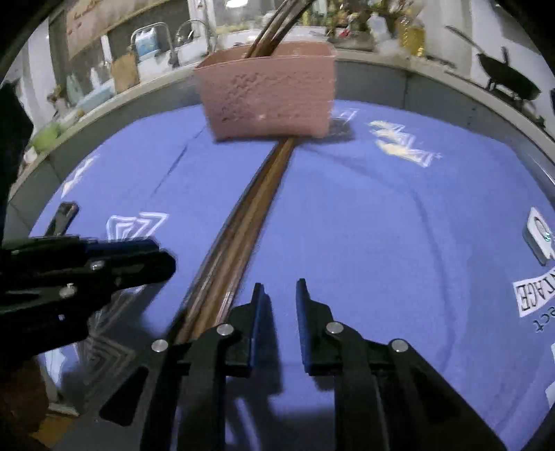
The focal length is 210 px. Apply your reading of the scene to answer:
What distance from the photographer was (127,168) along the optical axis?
249 millimetres

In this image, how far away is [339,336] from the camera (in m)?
0.072

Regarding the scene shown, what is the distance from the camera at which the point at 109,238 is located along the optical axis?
0.545 feet

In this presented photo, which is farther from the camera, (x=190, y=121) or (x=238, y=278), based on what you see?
(x=190, y=121)

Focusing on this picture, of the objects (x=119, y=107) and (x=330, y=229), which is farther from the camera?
(x=119, y=107)

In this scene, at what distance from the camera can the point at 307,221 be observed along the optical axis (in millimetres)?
158

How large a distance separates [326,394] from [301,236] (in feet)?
0.343

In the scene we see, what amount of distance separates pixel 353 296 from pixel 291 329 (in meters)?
0.042

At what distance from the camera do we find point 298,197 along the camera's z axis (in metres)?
0.173

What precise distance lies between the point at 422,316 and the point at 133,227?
247mm

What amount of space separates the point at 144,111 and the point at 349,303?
91.9 cm

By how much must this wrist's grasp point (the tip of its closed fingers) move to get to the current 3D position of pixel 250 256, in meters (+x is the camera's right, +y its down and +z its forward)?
(-0.021, -0.024, 0.013)

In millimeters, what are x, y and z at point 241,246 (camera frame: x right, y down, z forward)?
(-26, 6, 145)

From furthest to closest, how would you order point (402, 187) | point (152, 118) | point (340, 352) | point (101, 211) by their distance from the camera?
point (152, 118) → point (101, 211) → point (402, 187) → point (340, 352)

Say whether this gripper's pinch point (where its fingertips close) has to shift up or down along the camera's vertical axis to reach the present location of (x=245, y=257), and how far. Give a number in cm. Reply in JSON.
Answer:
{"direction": "up", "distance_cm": 2.3}

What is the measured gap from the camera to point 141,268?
9.0 centimetres

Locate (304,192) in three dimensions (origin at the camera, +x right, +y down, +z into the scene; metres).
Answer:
(0.020, -0.038, 0.177)

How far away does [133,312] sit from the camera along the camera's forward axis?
0.125m

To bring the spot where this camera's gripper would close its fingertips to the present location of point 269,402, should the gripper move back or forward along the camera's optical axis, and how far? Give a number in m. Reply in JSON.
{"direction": "back", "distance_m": 0.039}

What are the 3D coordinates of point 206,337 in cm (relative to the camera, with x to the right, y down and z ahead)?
(-2.7, 3.8, 7.1)

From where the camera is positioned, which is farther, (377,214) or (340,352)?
(377,214)

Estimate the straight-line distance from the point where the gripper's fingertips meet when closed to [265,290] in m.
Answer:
0.011

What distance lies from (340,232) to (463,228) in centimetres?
12.1

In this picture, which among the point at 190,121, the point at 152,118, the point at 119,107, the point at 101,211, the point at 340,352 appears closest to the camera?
the point at 340,352

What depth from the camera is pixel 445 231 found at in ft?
0.455

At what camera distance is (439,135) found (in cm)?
25.5

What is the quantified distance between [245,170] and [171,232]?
92mm
